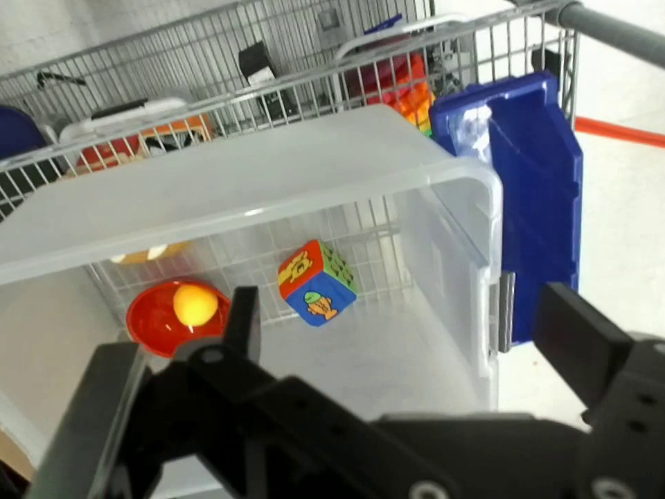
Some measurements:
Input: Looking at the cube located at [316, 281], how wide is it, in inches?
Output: The real-world width of the cube located at [316, 281] is close to 4.3 inches.
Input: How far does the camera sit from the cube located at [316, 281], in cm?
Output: The cube located at [316, 281] lies at roughly 68.3 centimetres from the camera.
